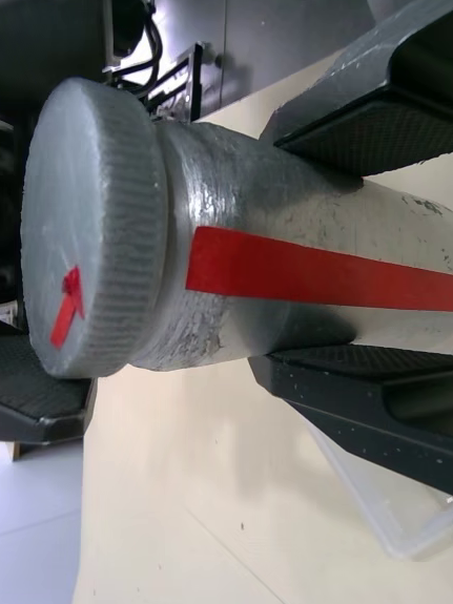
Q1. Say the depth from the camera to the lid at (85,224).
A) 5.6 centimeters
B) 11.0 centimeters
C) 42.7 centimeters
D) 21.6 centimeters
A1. A) 5.6 centimeters

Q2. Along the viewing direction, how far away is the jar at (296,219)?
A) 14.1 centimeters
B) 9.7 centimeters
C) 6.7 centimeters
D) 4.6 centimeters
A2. C) 6.7 centimeters

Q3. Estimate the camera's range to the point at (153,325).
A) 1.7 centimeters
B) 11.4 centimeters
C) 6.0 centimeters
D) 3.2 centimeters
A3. C) 6.0 centimeters

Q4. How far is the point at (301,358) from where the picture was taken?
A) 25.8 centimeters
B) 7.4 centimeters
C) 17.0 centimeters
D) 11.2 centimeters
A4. B) 7.4 centimeters

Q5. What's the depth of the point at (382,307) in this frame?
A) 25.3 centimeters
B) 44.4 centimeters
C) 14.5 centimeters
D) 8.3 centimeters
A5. D) 8.3 centimeters

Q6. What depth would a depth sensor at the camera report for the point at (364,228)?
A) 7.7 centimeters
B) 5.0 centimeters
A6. A) 7.7 centimeters

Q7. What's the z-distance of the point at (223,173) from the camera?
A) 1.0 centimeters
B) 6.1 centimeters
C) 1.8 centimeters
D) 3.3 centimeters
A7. B) 6.1 centimeters

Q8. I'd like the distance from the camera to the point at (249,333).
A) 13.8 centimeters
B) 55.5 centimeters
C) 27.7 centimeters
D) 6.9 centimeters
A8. D) 6.9 centimeters

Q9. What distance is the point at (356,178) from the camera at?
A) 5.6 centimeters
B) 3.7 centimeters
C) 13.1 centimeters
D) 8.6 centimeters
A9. D) 8.6 centimeters

